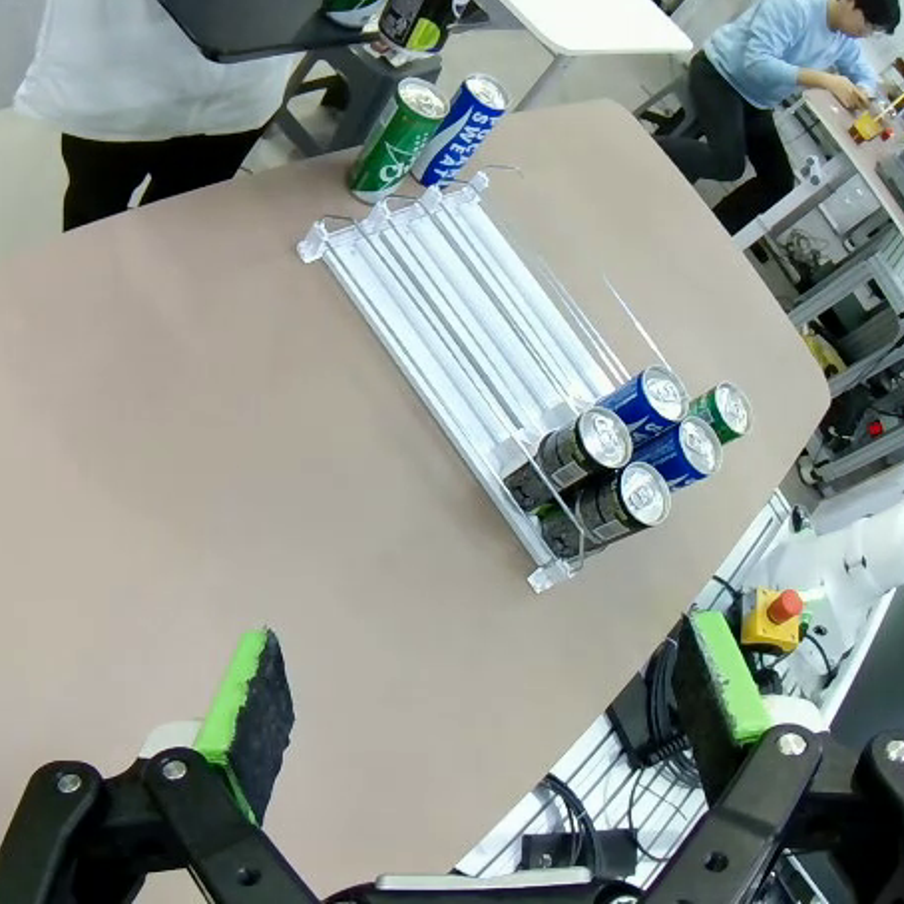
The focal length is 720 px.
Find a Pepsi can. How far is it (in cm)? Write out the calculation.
Location: (681, 454)
Opposite edges: (665, 432), (696, 481)
Apparent size = sqrt((696 - 665)^2 + (481 - 432)^2) = 58 px
Actual size ≈ 4.8 cm
Distance = focal length * actual size / apparent size = 720 * 4.8 / 58 = 59.6 cm
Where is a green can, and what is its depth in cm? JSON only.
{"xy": [721, 407], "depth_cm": 61.0}
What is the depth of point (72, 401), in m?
0.49
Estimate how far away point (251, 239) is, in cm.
62.2
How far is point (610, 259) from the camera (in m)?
0.86
